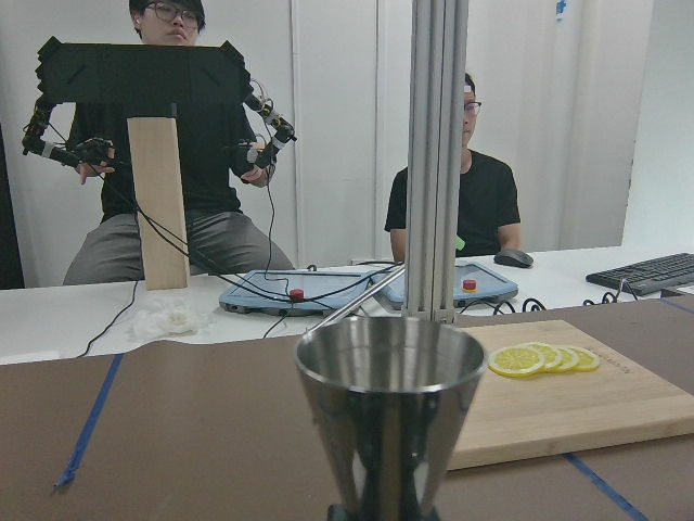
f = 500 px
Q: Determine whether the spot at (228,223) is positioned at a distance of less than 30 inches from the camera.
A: No.
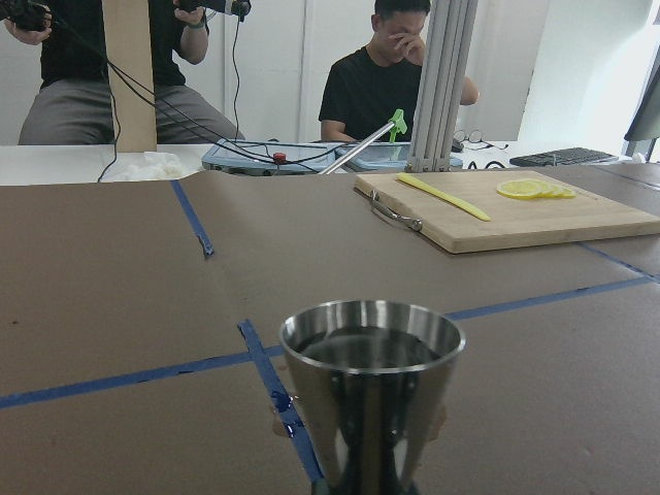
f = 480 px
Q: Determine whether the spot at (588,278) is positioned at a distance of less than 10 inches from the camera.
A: No.
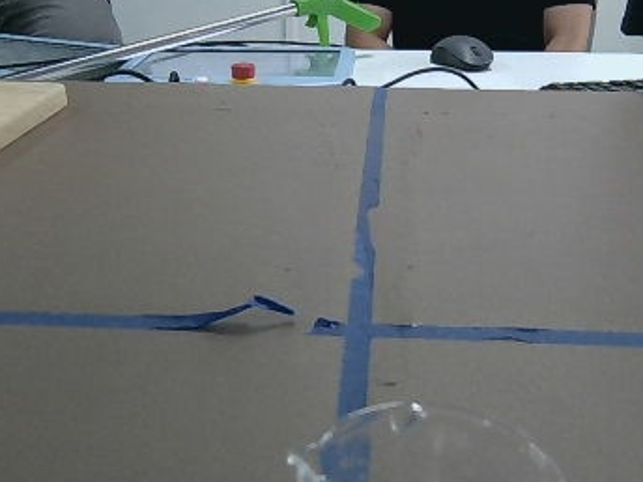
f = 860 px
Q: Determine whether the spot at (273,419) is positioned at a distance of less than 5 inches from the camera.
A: No.
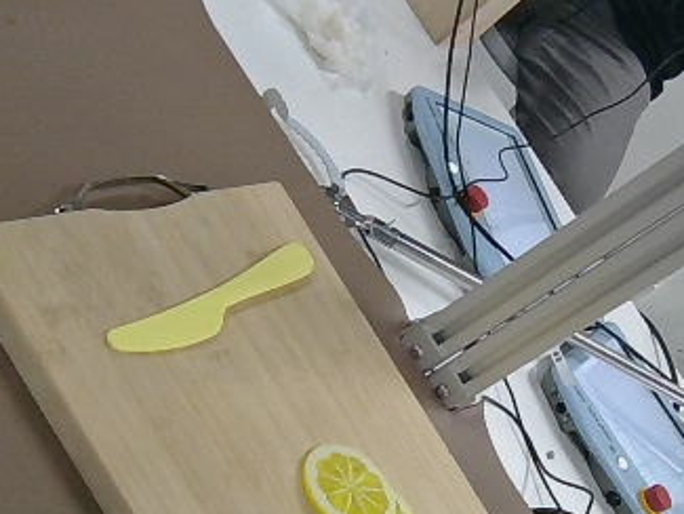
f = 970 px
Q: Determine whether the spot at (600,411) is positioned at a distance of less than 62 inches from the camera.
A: Yes.
